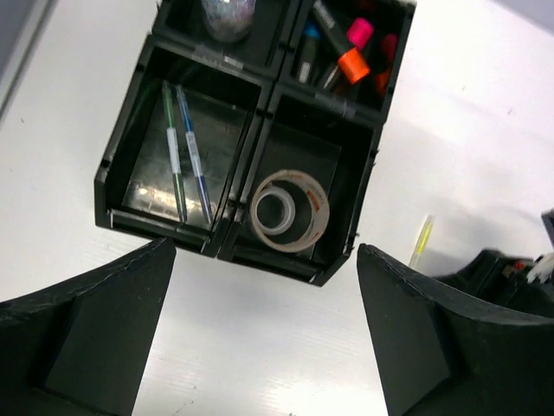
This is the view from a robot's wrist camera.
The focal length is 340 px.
Say whether the arm needs to shift left or right to align with the black four-compartment tray @ <157, 224>.
=> Pretty sure it's left.
What advance is still needed to bring the fingertips level with the black four-compartment tray @ <157, 224>? Give it in cm.
=> About 11.4 centimeters along the axis.
